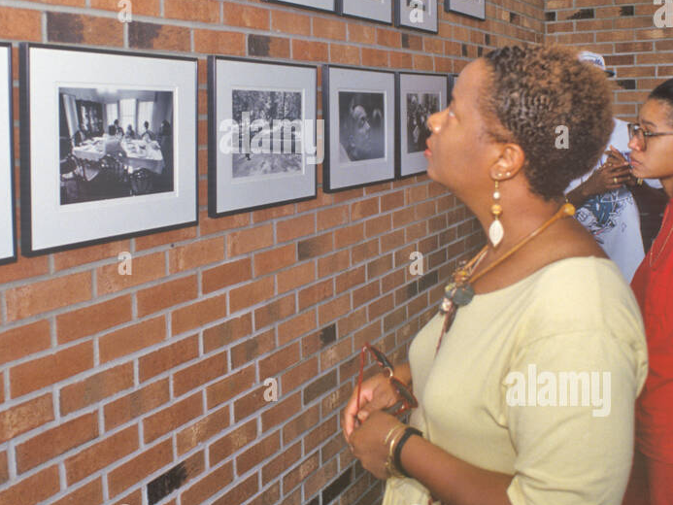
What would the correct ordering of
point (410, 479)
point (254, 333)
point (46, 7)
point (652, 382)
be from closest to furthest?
point (46, 7) < point (410, 479) < point (254, 333) < point (652, 382)

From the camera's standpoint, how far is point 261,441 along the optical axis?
72.5 inches

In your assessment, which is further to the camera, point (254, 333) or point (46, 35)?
point (254, 333)

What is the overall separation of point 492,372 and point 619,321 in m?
0.22

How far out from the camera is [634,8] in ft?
13.3

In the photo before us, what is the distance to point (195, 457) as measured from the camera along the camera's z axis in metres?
1.61

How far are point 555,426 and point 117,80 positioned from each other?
3.30 ft

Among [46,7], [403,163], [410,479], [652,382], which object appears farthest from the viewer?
[403,163]

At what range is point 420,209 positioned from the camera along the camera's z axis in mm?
2750

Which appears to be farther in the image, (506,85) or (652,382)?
(652,382)

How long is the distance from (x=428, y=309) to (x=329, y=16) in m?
1.42

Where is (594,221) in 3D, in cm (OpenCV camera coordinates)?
(126, -17, 330)

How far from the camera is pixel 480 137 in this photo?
4.23ft

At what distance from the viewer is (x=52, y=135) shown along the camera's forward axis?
3.69ft

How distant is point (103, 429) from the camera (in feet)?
4.40

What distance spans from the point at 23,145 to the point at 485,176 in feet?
2.92

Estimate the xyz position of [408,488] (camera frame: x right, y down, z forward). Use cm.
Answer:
(14, 47, 137)

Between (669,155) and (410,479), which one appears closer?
(410,479)

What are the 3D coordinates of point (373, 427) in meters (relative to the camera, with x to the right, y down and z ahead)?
(0.07, 0.35, 1.37)

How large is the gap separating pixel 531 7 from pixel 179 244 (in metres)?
3.33

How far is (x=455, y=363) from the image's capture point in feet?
4.04

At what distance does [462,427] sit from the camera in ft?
4.01

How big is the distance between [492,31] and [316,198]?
1.97 m
